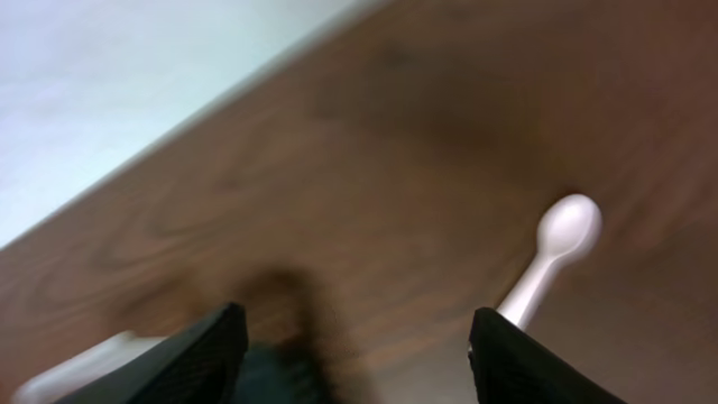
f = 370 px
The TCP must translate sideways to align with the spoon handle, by 13.4 cm to the right.
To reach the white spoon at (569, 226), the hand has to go right.
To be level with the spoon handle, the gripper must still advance 16.5 cm.
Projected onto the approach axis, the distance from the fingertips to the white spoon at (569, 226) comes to 19.2 cm.
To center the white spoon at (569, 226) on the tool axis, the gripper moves 17.5 cm to the right and 7.2 cm down.
